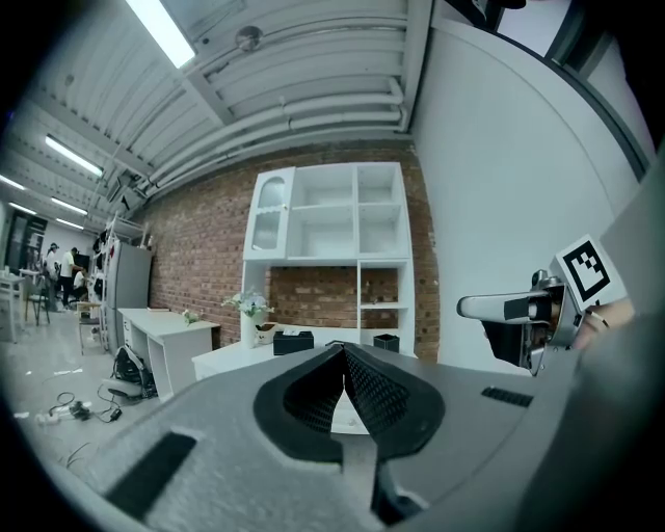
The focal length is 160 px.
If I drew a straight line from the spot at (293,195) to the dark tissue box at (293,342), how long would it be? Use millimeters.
850
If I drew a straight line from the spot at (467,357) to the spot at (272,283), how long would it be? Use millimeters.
1358
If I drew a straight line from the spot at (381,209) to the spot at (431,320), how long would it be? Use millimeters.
834
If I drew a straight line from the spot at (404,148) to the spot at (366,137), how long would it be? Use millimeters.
388
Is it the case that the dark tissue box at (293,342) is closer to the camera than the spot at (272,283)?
yep
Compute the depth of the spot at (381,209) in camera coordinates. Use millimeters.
884
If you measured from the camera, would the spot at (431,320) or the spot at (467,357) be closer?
spot at (467,357)
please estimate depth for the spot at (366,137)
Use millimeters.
1280
